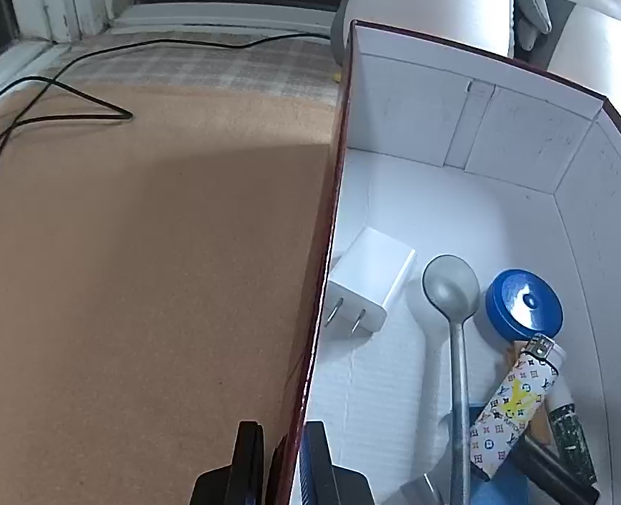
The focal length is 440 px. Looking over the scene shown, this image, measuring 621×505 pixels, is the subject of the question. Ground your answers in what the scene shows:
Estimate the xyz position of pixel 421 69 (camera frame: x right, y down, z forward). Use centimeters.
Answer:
(7.5, -12.5, 27.3)

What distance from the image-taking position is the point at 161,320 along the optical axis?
0.219m

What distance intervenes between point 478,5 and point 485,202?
0.610 ft

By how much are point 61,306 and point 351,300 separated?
0.161 m

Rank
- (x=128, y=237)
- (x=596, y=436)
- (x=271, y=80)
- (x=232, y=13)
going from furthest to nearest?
(x=232, y=13), (x=271, y=80), (x=128, y=237), (x=596, y=436)

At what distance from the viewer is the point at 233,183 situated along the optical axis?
294mm

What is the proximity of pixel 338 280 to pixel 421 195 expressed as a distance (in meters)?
0.121

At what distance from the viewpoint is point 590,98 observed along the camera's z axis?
25.5cm

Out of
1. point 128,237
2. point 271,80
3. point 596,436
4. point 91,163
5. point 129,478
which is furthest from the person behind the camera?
point 271,80

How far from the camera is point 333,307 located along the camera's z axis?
0.723ft

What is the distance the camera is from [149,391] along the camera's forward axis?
0.193m

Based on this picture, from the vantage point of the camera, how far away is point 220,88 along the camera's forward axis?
38.1 cm

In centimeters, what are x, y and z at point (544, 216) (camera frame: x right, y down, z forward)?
(18.3, -3.4, 30.9)

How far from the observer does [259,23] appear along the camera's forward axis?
483 millimetres

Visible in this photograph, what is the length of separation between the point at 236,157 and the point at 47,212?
141 mm

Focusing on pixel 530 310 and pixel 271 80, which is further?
pixel 271 80

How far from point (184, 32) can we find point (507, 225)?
0.425m

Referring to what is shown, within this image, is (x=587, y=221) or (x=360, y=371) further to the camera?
(x=587, y=221)

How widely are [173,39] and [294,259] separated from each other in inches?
14.19

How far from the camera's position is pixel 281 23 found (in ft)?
1.571

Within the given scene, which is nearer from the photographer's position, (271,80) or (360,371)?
(360,371)

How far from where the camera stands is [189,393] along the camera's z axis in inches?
7.68

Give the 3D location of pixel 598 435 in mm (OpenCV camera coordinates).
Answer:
(168, 96, 196)
